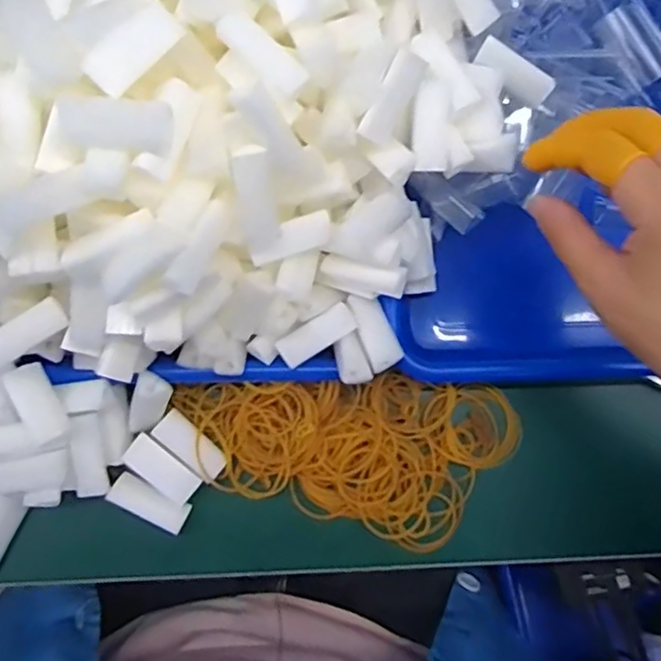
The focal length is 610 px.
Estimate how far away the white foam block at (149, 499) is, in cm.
35.3
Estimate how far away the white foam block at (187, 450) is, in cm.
35.9
